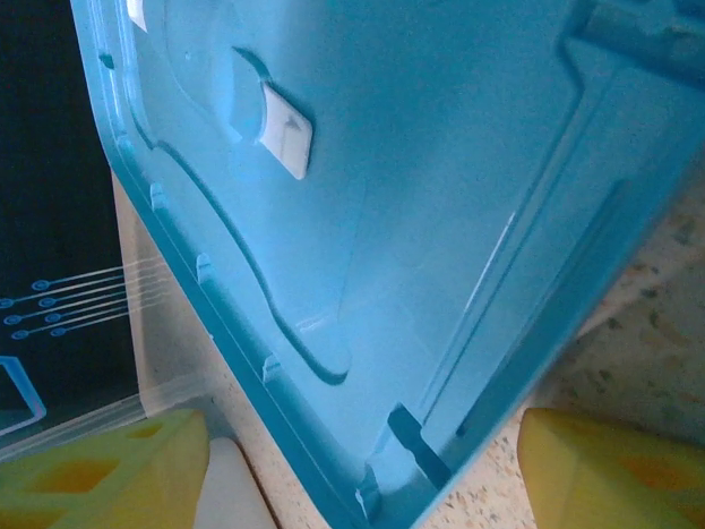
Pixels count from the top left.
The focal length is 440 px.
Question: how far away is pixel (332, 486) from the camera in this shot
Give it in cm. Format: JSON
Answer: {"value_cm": 17.3}

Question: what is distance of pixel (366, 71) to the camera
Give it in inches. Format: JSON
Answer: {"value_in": 4.0}

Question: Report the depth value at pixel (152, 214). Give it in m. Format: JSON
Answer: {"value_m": 0.282}

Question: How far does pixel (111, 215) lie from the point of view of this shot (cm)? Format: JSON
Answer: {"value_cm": 49.6}

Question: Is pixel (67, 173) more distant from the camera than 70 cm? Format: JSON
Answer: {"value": false}

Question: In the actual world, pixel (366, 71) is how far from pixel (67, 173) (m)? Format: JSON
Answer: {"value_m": 0.433}

